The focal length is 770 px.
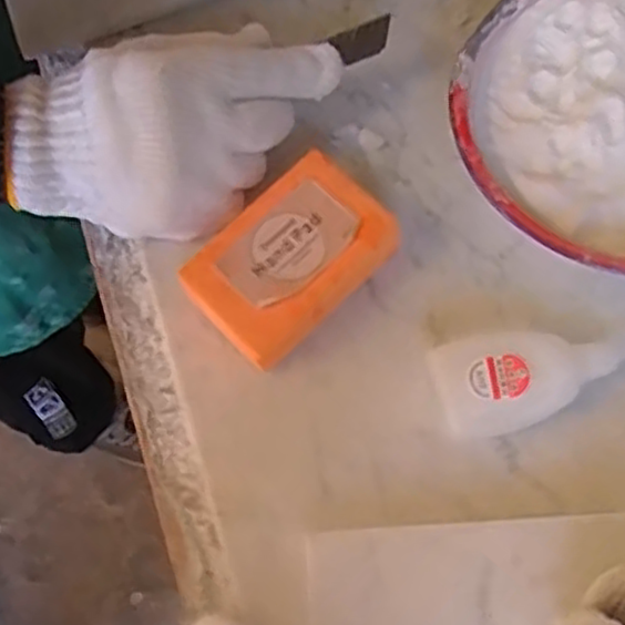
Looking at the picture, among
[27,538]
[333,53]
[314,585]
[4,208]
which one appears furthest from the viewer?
[27,538]

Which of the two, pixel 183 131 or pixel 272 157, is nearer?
pixel 183 131

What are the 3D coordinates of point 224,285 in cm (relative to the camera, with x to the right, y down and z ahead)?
(-4.0, -1.2, 35.0)

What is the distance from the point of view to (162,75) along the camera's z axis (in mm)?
342

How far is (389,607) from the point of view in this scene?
0.318m

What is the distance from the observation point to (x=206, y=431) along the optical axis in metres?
0.361

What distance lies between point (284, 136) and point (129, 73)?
8.5 cm

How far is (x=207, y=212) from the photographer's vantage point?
38.3 cm

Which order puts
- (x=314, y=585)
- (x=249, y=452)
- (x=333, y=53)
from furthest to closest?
(x=333, y=53) → (x=249, y=452) → (x=314, y=585)

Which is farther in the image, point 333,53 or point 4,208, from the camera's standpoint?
point 4,208

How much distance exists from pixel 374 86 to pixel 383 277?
0.390 ft

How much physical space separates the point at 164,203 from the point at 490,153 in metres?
0.159

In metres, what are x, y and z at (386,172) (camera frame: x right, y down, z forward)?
(0.039, -0.074, 0.409)

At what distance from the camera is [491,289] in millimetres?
383

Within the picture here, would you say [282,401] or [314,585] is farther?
[282,401]

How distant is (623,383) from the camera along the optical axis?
0.363 meters

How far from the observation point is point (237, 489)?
0.348 metres

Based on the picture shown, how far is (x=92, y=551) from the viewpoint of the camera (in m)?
1.168

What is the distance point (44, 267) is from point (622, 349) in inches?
20.12

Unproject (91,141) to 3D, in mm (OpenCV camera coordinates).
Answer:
(-105, -81, 362)

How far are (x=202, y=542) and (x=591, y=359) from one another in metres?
0.196

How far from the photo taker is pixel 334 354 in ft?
1.217

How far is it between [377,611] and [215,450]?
10.1 centimetres
